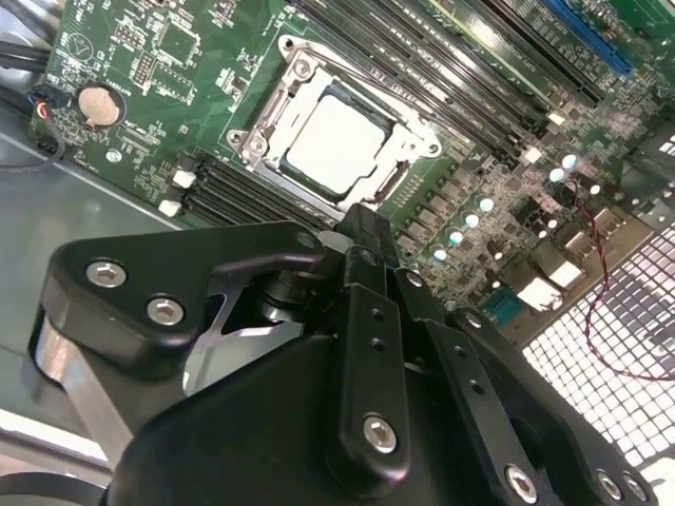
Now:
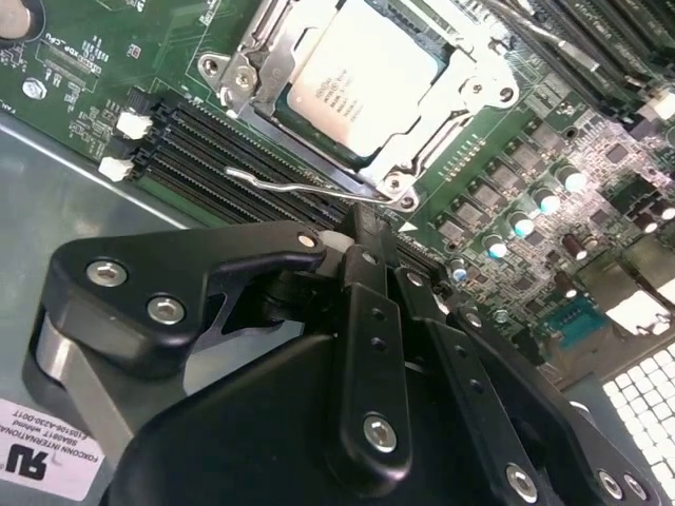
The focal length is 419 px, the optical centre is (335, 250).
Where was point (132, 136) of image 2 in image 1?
[183, 186]
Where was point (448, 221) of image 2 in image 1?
[403, 236]
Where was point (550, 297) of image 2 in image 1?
[484, 289]
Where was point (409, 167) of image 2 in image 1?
[372, 198]
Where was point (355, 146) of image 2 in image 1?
[334, 186]
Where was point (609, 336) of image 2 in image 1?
[527, 315]
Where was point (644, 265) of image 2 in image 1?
[543, 261]
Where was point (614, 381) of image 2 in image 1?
[529, 346]
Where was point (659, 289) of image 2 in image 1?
[551, 276]
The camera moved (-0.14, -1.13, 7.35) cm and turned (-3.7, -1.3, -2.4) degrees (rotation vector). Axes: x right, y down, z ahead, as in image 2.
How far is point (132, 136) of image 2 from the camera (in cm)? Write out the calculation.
Match in image 1: (183, 186)
Lens distortion: small
With the camera's turn undone = (183, 186) rotated by (3.7, 1.3, 2.4) degrees = (195, 152)
Shift in x = 195 - 132 = 63 px
Pixels from centre = 195 - 335 = -140 px
Depth = (focal length × move right - pixels from centre × move ahead) / shift = (419 × (-0.14) - (-140) × 7.35) / 63 = (-58.66 - (-1029)) / 63 = 970.34 / 63 = 15.4 cm
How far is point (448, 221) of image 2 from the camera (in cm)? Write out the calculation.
Match in image 1: (403, 236)
Lens distortion: small
With the camera's turn undone = (403, 236) rotated by (3.7, 1.3, 2.4) degrees = (414, 212)
Shift in x = 414 - 448 = -34 px
Pixels from centre = 414 - 335 = 79 px
Depth = (focal length × move right - pixels from centre × move ahead) / shift = (419 × (-0.14) - 79 × 7.35) / (-34) = (-58.66 - 580.65) / (-34) = -639.31 / (-34) = 18.8 cm
